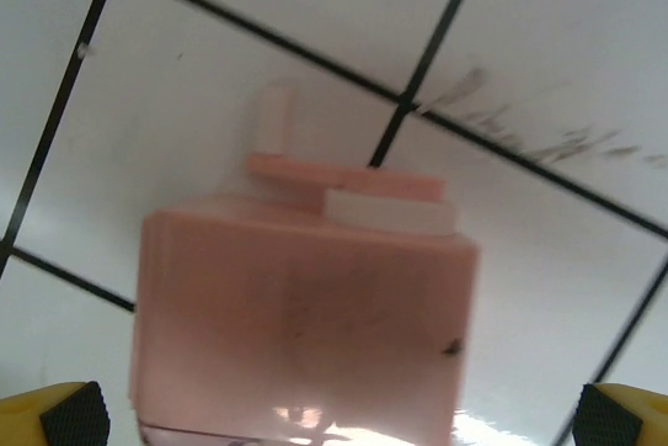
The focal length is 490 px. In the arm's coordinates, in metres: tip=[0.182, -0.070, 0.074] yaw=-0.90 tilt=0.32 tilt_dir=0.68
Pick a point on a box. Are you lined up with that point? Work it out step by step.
Box: at (305, 344)
Spot straight below the gripper: (340, 373)
Gap right in the image ≈ -0.007 m
Gap up in the image ≈ 0.007 m
Image right, in the arm's axes = (cos(yaw), sin(yaw)) = (cos(-0.90), sin(-0.90)) = (0.622, -0.783)
Image up, in the arm's axes = (-sin(yaw), cos(yaw)) = (0.783, 0.622)
Move = gap right · image right + gap up · image up = -0.007 · (0.622, -0.783) + 0.007 · (0.783, 0.622) = (0.001, 0.010) m
Goal = tip + move = (0.182, -0.070) + (0.001, 0.010) = (0.183, -0.060) m
Distance to move = √(0.001² + 0.010²) = 0.010 m
Lined up (within 0.02 m)? 0.010 < 0.02, so yes
